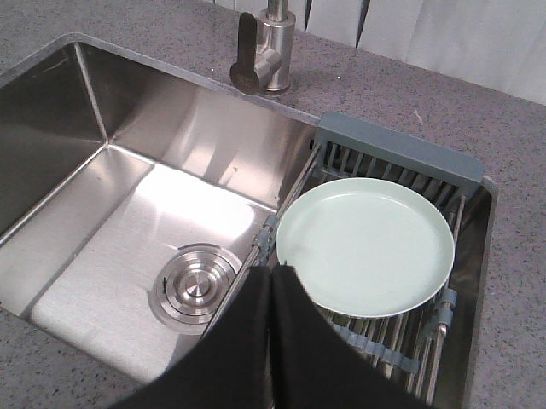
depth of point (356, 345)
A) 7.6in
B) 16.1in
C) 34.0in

B

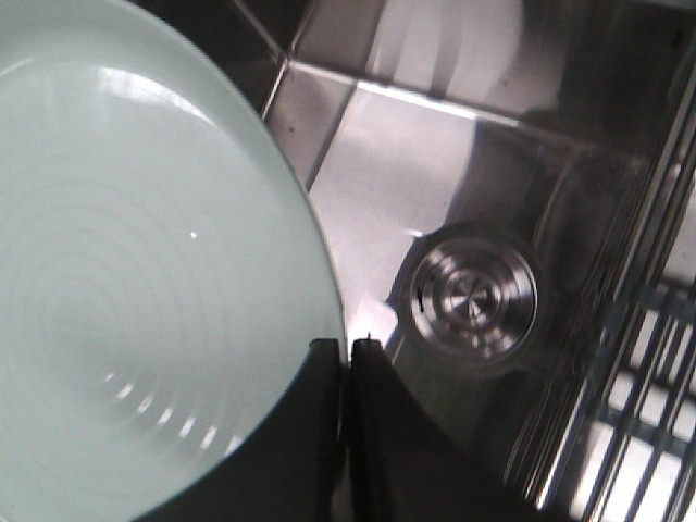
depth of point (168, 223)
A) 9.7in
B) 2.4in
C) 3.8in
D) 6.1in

D

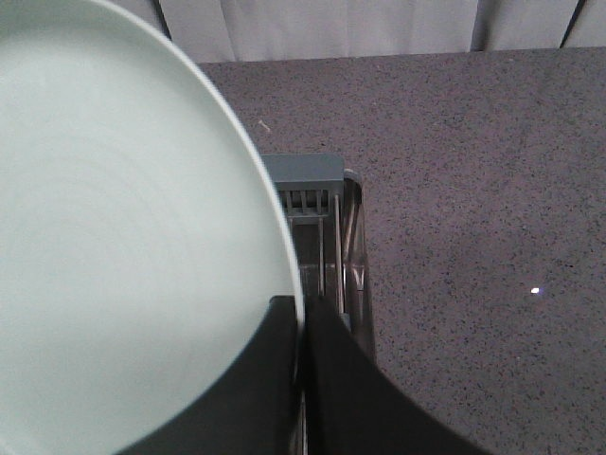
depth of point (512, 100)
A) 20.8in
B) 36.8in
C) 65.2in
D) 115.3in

A

